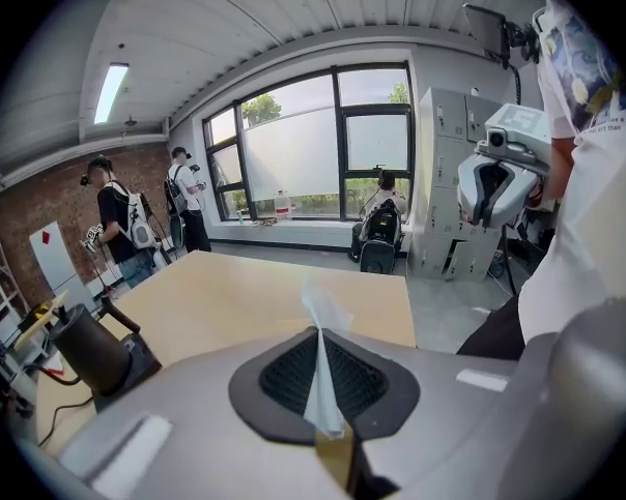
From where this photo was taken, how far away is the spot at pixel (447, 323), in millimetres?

983 millimetres

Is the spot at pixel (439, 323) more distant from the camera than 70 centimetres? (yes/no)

Yes

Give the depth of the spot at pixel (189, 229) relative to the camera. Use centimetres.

166.8 centimetres

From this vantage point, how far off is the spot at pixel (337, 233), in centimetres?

218.0 centimetres

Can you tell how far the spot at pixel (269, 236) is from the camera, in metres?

2.608 metres

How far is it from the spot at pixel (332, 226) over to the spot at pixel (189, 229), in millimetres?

1890 millimetres

